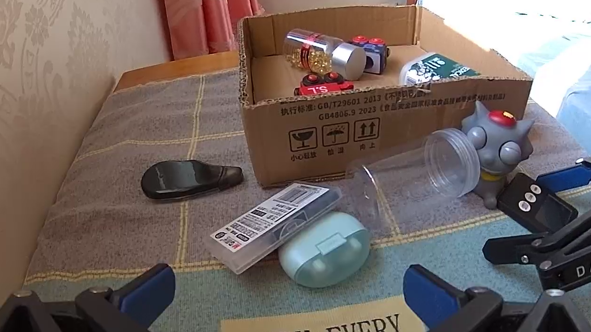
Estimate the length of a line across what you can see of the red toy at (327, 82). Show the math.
Real size ≈ 4.8 cm
Edge pixels: (299, 85), (349, 81)
Size in the image = √((349 − 299)² + (85 − 81)²) = 50 px
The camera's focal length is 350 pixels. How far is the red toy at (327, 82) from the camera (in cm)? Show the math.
Depth = focal length × real size ÷ size in the image = 350 × 4.8 ÷ 50 = 33.6 cm
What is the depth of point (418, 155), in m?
0.262
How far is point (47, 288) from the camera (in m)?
0.219
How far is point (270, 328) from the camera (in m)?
0.201
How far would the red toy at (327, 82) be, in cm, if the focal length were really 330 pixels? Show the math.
Depth = focal length × real size ÷ size in the image = 330 × 4.8 ÷ 50 = 31.7 cm
